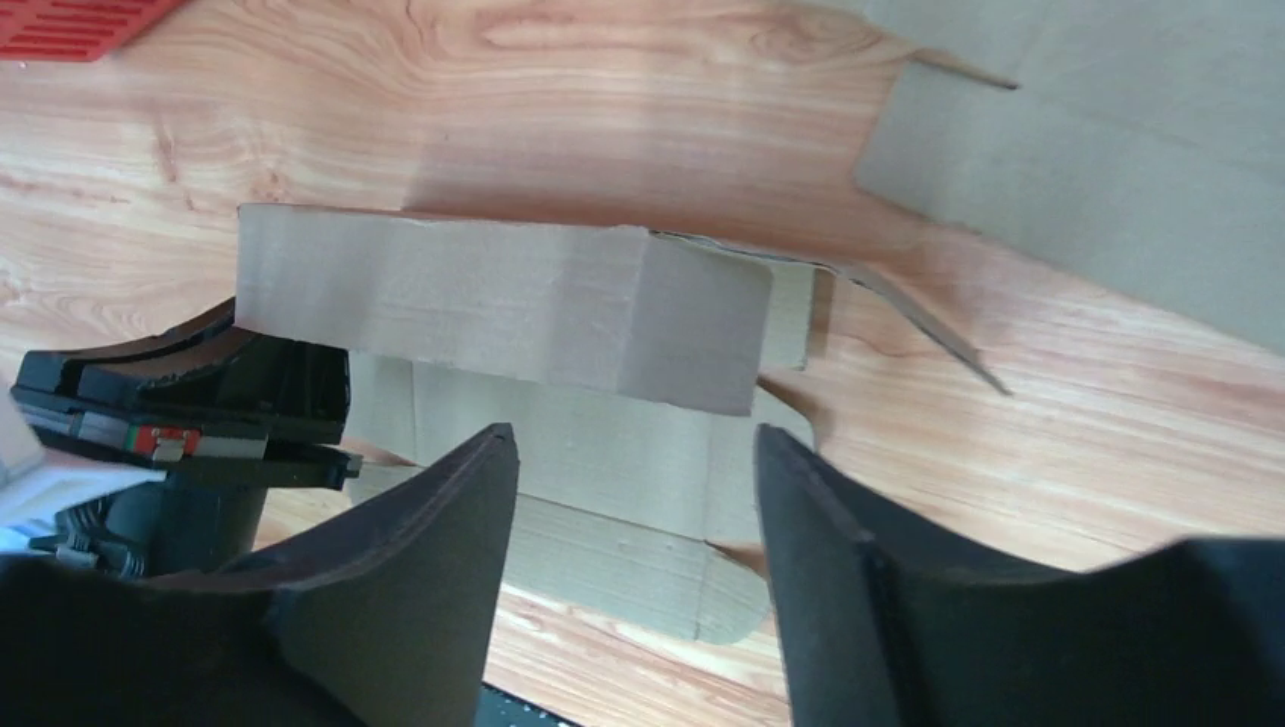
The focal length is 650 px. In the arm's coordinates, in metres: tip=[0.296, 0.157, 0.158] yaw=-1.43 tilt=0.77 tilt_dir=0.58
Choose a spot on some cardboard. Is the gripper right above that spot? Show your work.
Cardboard: at (603, 309)
Spot straight below the gripper: (677, 392)
Error right in the picture ≈ -0.020 m
Error up in the picture ≈ 0.025 m
Picture right, in the arm's axes = (cos(yaw), sin(yaw)) = (cos(-1.43), sin(-1.43)) = (0.140, -0.990)
Picture up, in the arm's axes = (-sin(yaw), cos(yaw)) = (0.990, 0.140)
Move = error right · picture right + error up · picture up = -0.020 · (0.140, -0.990) + 0.025 · (0.990, 0.140) = (0.022, 0.023) m
New position = tip + move = (0.296, 0.157) + (0.022, 0.023) = (0.318, 0.180) m
Length of the move = √(0.022² + 0.023²) = 0.032 m
Lined up (within 0.02 m)? 0.032 ≥ 0.02, so no
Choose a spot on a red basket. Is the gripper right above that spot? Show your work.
Red basket: at (91, 31)
Spot straight below the gripper: (677, 392)
Error right in the picture ≈ -0.354 m
Error up in the picture ≈ 0.157 m
Picture right, in the arm's axes = (cos(yaw), sin(yaw)) = (cos(-1.43), sin(-1.43)) = (0.140, -0.990)
Picture up, in the arm's axes = (-sin(yaw), cos(yaw)) = (0.990, 0.140)
Move = error right · picture right + error up · picture up = -0.354 · (0.140, -0.990) + 0.157 · (0.990, 0.140) = (0.106, 0.372) m
New position = tip + move = (0.296, 0.157) + (0.106, 0.372) = (0.402, 0.529) m
Length of the move = √(0.106² + 0.372²) = 0.387 m
Lined up (within 0.02 m)? 0.387 ≥ 0.02, so no
